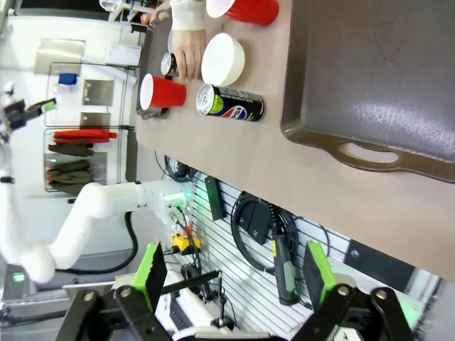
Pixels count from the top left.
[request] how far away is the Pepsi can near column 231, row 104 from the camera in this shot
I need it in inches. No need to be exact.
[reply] 16 in
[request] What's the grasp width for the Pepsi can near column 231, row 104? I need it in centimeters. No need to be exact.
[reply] 5 cm
